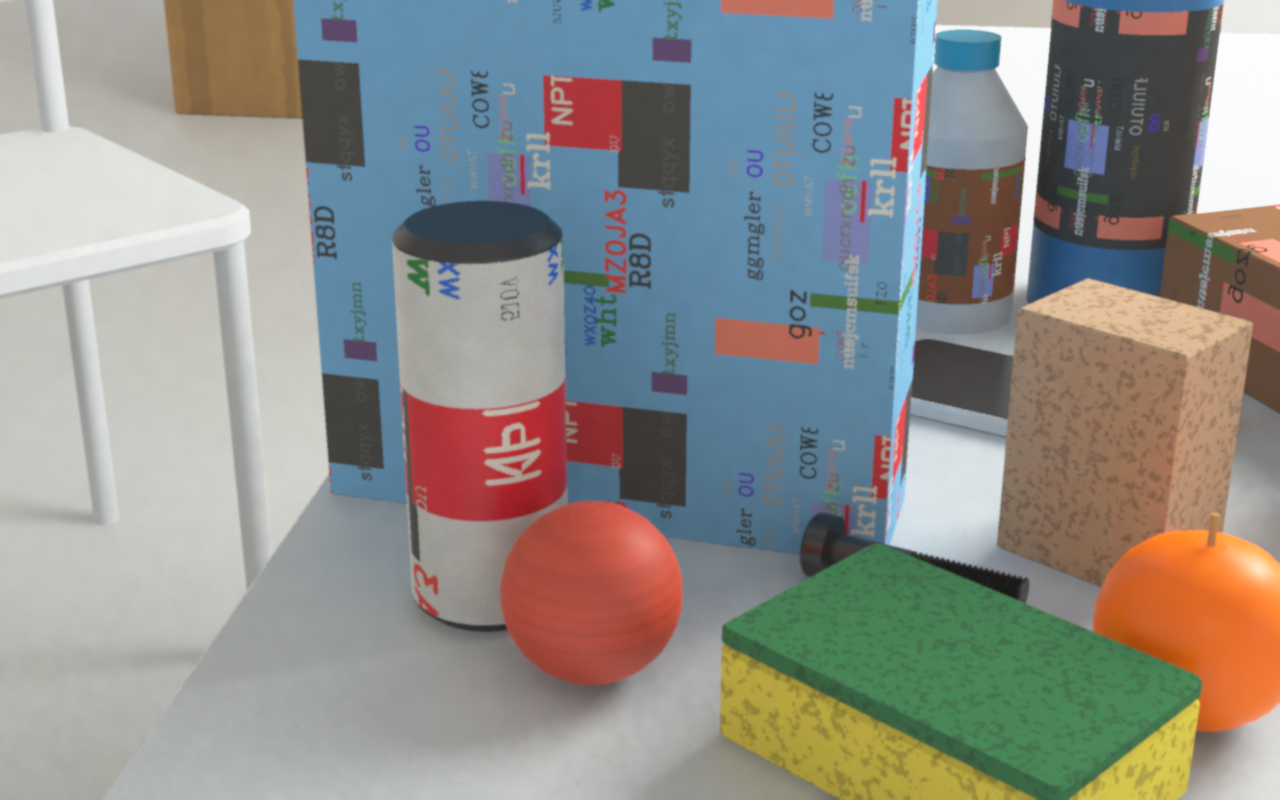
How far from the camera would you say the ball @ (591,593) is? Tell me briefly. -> The ball @ (591,593) sits about 0.523m away.
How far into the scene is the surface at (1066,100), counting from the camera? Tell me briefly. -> The camera is 0.816m from the surface at (1066,100).
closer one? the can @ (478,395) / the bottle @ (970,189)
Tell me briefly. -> The can is closer.
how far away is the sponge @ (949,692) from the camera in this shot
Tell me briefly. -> About 0.481m from the camera.
